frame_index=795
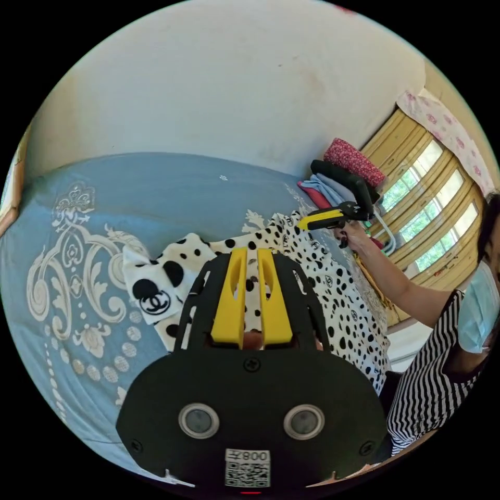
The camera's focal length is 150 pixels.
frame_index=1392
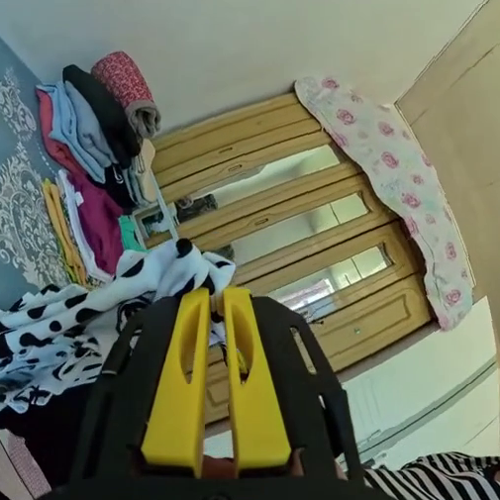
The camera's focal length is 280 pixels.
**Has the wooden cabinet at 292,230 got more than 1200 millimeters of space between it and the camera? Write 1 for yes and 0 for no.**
1

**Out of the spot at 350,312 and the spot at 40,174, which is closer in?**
The spot at 40,174 is closer to the camera.

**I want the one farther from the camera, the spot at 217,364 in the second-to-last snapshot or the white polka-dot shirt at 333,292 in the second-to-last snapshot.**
It's the white polka-dot shirt at 333,292 in the second-to-last snapshot.

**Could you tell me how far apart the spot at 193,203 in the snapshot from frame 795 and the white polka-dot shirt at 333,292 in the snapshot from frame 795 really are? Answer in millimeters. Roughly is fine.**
About 499 millimeters.

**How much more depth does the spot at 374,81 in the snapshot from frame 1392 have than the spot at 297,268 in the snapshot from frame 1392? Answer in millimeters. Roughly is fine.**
The gap is 515 millimeters.

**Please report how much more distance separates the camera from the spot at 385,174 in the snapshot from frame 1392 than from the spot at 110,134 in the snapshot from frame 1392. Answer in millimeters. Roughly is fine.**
The spot at 385,174 in the snapshot from frame 1392 is 1008 millimeters farther back.

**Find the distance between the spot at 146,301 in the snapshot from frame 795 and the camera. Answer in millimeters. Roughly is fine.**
Roughly 160 millimeters.

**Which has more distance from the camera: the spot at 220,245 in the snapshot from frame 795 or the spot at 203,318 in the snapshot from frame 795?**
The spot at 220,245 in the snapshot from frame 795, it's more distant.

